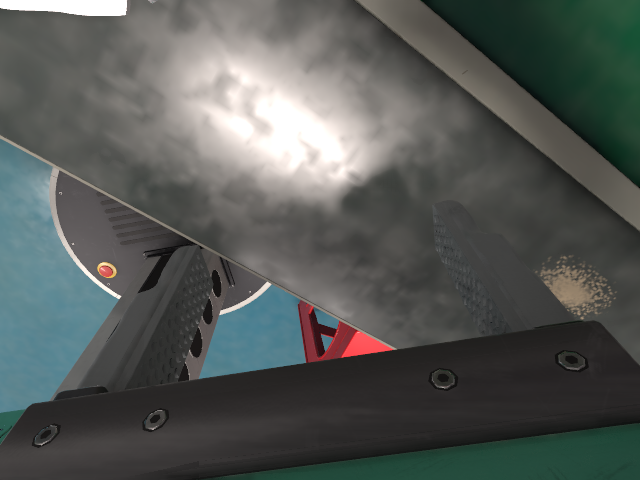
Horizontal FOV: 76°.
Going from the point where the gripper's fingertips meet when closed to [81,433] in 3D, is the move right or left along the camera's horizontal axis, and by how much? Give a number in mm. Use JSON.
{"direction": "left", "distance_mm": 41}

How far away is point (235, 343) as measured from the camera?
1.536 metres

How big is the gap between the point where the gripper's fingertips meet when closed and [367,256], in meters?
0.322

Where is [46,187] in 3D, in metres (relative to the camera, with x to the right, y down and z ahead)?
(-0.817, -0.157, 1.234)

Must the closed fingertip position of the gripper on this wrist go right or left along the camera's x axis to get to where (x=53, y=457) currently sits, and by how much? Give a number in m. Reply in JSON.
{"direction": "left", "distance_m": 0.044}

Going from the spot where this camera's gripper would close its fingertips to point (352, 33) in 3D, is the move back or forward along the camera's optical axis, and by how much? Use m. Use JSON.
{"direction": "forward", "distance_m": 0.205}

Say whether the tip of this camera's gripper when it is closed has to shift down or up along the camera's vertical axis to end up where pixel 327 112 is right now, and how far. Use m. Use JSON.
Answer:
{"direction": "up", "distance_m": 0.126}

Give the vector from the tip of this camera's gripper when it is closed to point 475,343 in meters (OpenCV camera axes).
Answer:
(0.029, 0.016, -0.090)

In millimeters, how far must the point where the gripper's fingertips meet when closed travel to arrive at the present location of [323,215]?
293

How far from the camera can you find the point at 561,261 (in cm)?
48.7

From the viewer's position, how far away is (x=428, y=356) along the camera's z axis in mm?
74

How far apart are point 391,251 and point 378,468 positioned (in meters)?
0.428

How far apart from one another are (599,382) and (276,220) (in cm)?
40.8

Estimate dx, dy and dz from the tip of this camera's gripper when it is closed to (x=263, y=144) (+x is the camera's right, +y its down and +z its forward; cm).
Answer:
(-5.6, -9.9, 25.2)

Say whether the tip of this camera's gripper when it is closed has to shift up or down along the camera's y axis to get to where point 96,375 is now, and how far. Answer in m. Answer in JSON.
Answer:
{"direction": "down", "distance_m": 0.032}

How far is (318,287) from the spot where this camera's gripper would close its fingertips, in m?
0.342

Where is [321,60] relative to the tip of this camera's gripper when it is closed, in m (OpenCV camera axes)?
(0.002, -0.167, 0.215)

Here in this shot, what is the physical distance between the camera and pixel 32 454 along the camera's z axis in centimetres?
7.1

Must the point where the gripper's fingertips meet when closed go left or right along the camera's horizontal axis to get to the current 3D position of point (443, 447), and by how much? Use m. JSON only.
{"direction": "right", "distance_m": 0.019}

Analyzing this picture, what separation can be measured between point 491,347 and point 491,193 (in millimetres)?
409
